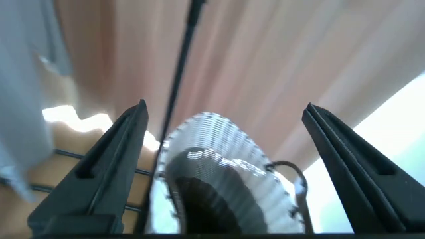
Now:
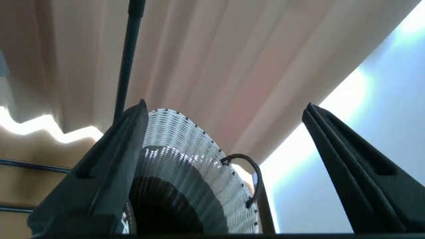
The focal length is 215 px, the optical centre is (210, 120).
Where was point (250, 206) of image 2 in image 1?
[294, 215]
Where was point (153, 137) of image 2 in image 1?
[196, 139]
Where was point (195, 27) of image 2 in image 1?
[243, 33]
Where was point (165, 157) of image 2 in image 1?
[207, 159]
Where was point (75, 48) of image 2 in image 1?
[131, 53]
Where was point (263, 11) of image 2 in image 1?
[314, 15]
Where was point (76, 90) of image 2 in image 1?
[128, 92]
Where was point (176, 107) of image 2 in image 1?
[218, 110]
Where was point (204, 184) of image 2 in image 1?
[245, 189]
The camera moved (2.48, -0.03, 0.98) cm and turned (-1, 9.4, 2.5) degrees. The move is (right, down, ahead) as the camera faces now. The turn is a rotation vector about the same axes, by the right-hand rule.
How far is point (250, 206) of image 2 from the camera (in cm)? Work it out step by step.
Same point in image 1: (294, 215)
Lens distortion: small
Corrected for the turn = (294, 215) rotated by (1, -9.4, -2.5) degrees = (259, 203)
Disparity in x = 259 - 250 = 9 px, too small to triangulate
Depth: about 51.7 cm
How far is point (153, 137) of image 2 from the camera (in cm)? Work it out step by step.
Same point in image 1: (196, 139)
Lens distortion: small
Corrected for the turn = (196, 139) rotated by (1, -9.4, -2.5) degrees = (161, 137)
Disparity in x = 161 - 153 = 8 px, too small to triangulate
Depth: about 65.4 cm
